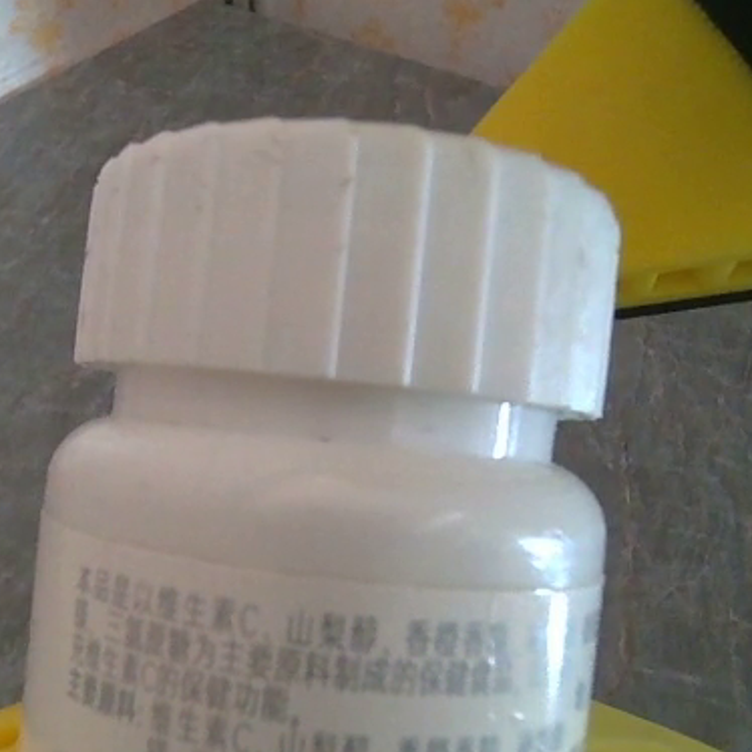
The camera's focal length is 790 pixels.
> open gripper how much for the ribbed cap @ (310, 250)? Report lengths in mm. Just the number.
17
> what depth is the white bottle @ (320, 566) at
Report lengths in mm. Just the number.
50
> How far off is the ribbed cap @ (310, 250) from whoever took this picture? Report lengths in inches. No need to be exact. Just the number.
2
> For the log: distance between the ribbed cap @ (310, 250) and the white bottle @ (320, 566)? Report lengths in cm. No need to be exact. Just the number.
2
